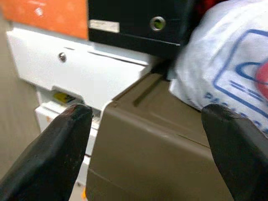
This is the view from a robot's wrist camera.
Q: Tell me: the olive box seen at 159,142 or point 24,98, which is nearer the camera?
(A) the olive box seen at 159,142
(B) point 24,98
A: A
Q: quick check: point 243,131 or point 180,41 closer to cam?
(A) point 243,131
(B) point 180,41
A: A
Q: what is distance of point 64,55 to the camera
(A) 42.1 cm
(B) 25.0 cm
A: A
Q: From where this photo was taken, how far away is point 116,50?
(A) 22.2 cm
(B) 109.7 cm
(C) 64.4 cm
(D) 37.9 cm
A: D
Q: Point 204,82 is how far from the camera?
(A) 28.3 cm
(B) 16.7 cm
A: A
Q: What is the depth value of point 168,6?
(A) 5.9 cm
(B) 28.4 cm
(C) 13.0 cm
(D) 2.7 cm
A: B
